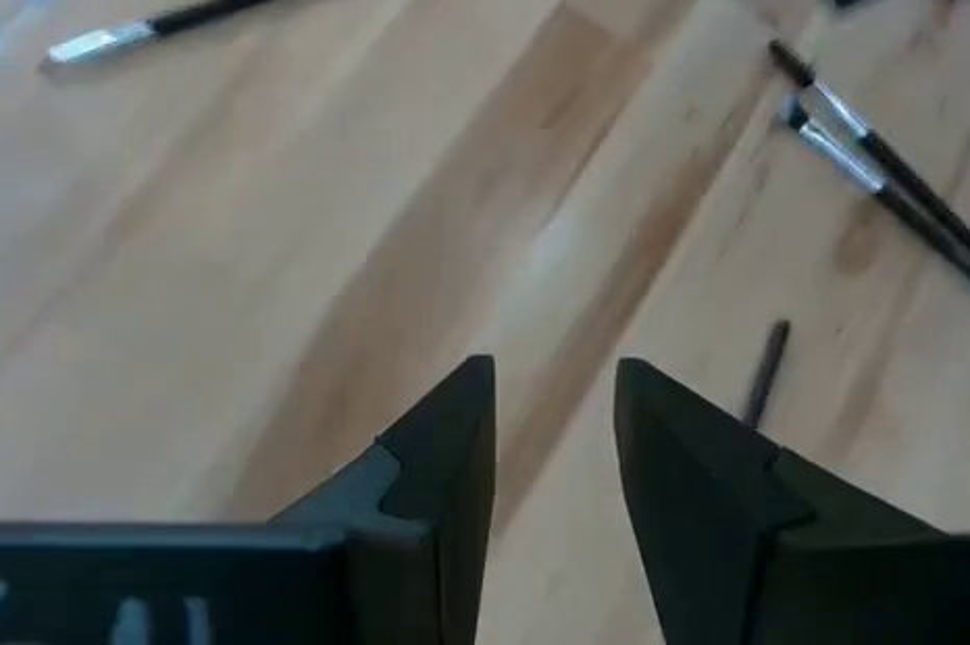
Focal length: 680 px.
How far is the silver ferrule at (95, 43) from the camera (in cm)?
20.5
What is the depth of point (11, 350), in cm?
19.5
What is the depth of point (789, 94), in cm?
27.5
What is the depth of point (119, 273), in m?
0.21
